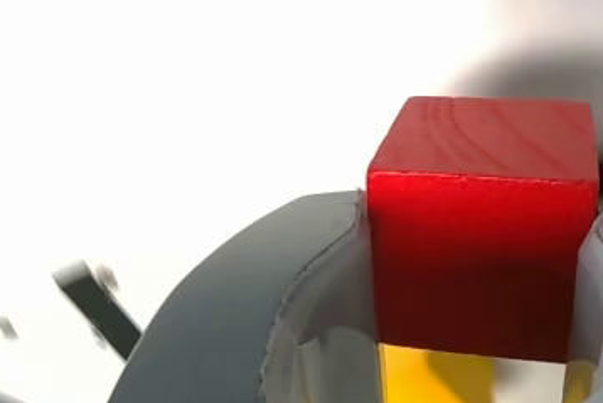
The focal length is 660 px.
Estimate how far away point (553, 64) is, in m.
0.198
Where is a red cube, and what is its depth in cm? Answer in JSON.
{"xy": [480, 182], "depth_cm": 10.4}
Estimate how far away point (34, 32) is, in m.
0.218
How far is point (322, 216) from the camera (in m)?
0.109
